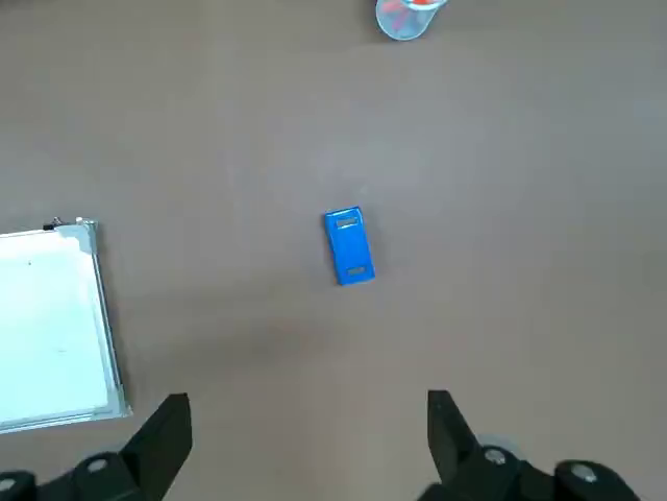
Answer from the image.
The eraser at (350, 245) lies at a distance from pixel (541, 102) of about 36.8 cm.
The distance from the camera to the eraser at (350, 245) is 58.7 cm.
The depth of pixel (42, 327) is 59.0 cm.
